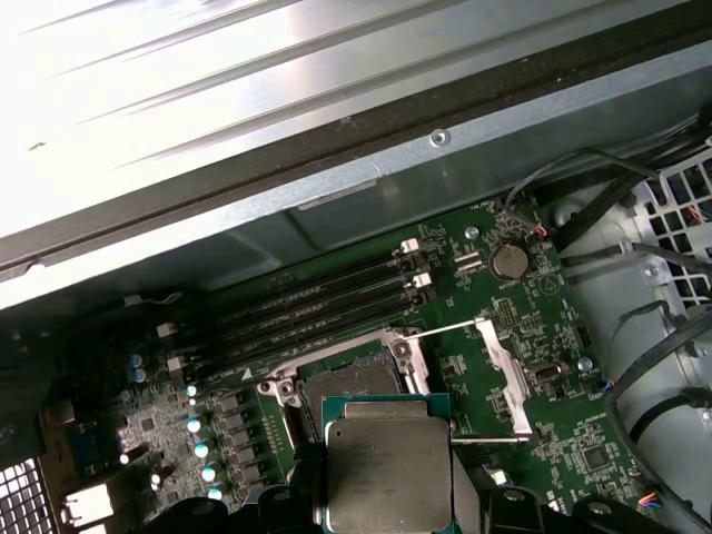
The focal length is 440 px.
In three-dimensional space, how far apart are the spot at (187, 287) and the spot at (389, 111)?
17.2 cm

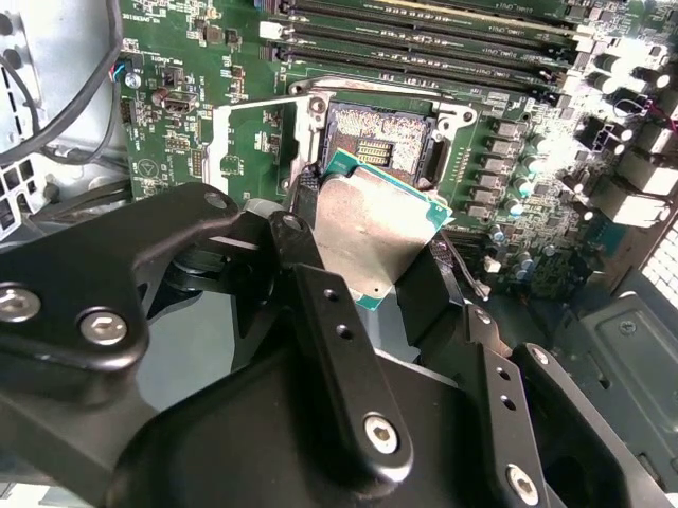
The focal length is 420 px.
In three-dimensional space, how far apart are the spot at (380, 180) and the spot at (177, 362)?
14.6 cm

